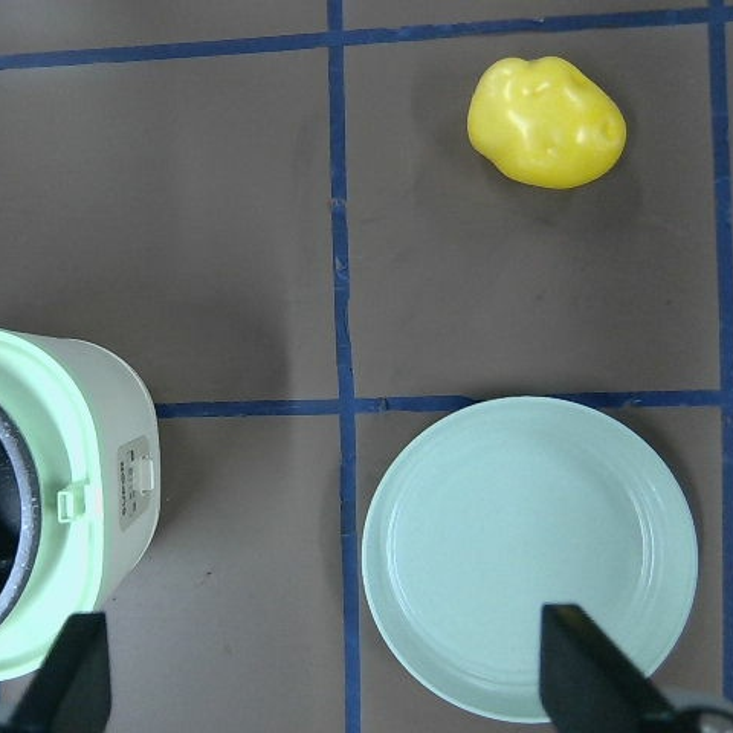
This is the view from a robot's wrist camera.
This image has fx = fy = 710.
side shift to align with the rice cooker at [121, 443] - left by 0.086 m
